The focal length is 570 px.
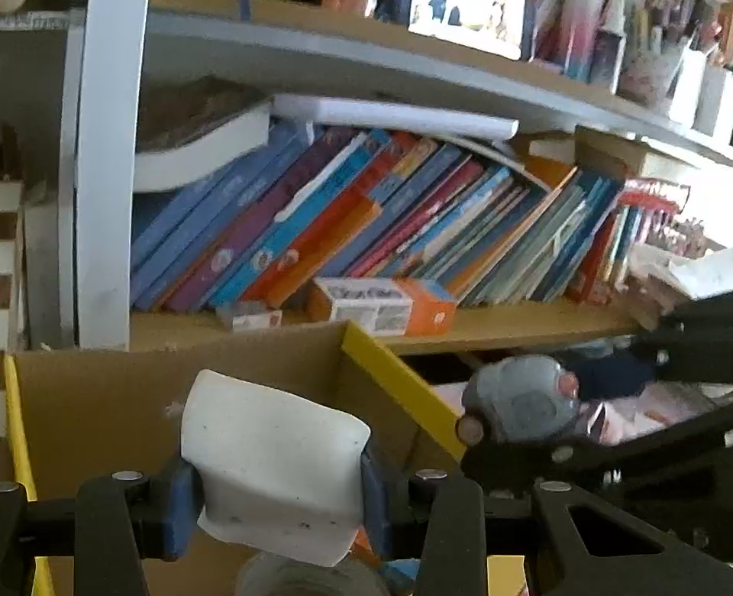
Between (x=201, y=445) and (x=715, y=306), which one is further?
(x=715, y=306)

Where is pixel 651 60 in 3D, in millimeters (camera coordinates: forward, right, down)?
(582, 352, -281)

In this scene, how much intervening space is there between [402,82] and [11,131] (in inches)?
18.45

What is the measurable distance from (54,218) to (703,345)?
0.455m

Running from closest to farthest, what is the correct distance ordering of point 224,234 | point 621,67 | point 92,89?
point 92,89, point 224,234, point 621,67

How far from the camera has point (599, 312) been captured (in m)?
0.789

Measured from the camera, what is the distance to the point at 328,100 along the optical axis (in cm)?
39.5

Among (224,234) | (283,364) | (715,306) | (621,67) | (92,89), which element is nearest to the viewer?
(715,306)

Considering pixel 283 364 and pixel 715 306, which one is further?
pixel 283 364

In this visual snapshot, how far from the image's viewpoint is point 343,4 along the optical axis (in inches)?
16.53

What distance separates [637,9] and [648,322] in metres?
0.420

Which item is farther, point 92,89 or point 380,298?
point 380,298

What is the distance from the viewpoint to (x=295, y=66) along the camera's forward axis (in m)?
0.641

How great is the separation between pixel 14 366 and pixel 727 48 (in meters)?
0.992

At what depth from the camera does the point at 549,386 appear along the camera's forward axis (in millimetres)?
198

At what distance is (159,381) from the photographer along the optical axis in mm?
339

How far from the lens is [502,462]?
185 mm

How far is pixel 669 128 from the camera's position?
0.622m

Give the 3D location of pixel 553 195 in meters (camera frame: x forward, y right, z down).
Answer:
(0.689, 0.240, -0.129)

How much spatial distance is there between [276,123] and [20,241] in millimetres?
248

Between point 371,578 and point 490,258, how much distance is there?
0.440 meters

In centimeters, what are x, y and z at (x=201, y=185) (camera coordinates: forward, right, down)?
(48.8, -14.5, -10.2)

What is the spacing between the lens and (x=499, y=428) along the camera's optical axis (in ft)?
0.647
